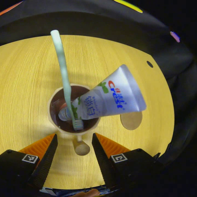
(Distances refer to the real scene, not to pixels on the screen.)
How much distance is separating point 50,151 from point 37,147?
0.060 ft

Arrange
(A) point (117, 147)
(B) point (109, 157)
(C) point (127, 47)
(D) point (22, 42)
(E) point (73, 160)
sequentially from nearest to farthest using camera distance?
(B) point (109, 157), (A) point (117, 147), (E) point (73, 160), (D) point (22, 42), (C) point (127, 47)

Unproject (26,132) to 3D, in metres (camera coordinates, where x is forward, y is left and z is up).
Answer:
(0.145, 0.168, -0.099)

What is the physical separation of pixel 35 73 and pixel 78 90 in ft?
0.593

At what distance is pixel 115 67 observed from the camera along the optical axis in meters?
0.316

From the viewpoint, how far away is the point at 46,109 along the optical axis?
18.5cm

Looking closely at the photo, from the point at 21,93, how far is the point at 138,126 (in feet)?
1.251

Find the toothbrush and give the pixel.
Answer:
(63, 68)

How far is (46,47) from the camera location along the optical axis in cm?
25.1

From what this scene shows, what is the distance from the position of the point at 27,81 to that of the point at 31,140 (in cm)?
18.7

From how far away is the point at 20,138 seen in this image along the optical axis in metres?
0.130

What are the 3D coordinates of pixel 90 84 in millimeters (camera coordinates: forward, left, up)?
(251, 22, 46)

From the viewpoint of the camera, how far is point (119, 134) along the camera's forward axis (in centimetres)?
23.2

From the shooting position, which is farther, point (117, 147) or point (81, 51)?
point (81, 51)

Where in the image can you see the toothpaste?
[109,95]

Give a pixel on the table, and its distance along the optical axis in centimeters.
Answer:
[10, 95], 15.2 centimeters

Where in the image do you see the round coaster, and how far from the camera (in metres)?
(133, 120), 0.263 metres

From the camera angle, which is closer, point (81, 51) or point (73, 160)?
point (73, 160)

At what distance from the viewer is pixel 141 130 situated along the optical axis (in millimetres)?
263

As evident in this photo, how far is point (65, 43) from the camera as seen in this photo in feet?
0.946

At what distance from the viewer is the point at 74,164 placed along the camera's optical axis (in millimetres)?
162

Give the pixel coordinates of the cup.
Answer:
(53, 120)
